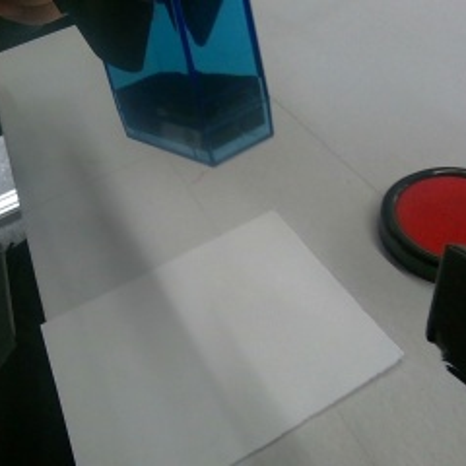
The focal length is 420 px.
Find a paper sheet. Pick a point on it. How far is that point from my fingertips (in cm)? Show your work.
Where the fingertips would meet: pixel (212, 264), depth: about 11.2 cm
Paper sheet: pixel (222, 348), depth: about 19.8 cm
Ahead = object depth - fingertip depth = 19.8 - 11.2 = 8.6 cm
Right of the fingertips: about 1.1 cm
Down from the fingertips: about 4.6 cm
Total distance = sqrt(ahead^2 + right^2 + down^2) = sqrt(8.6^2 + 1.1^2 + 4.6^2) = 9.8 cm
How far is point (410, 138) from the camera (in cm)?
25.7
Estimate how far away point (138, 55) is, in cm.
10.6
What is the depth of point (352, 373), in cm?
17.9
